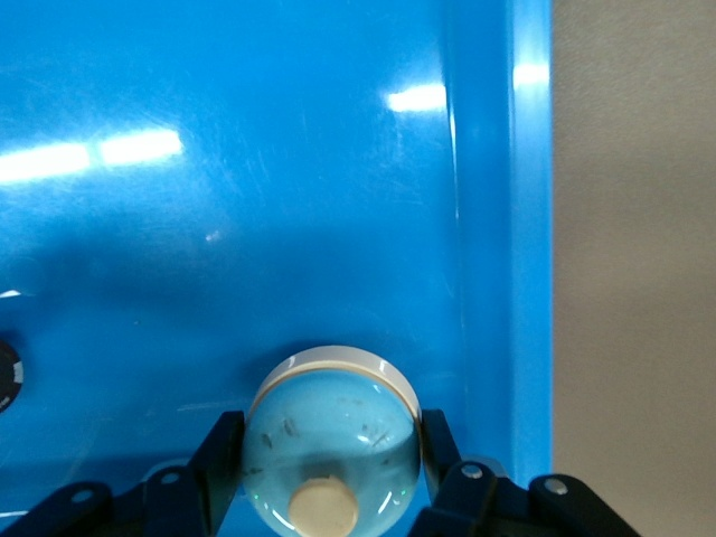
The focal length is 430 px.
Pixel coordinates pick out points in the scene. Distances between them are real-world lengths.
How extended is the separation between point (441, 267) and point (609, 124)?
82mm

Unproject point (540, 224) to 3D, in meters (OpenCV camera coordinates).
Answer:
(0.057, -0.015, 0.137)

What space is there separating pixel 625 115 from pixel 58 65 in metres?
0.21

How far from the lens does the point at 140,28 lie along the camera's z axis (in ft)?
0.49

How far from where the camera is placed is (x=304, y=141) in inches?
6.22

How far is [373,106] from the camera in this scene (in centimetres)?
15.5

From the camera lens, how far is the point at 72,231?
164mm

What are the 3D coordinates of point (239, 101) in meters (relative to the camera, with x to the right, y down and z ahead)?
(-0.043, -0.061, 0.155)

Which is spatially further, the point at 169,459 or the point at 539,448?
the point at 169,459

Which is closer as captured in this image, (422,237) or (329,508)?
(329,508)

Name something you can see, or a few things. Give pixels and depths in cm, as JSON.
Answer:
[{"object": "blue bell", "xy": [332, 436], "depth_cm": 12.3}]

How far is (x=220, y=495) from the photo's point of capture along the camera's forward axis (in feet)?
0.41

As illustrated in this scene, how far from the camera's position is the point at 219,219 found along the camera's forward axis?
16.4cm

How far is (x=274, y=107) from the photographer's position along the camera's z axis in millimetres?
156

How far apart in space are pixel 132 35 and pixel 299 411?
0.14 m

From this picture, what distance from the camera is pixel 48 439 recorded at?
183 millimetres

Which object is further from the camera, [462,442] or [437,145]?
[462,442]

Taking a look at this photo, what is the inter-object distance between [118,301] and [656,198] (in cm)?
21.5
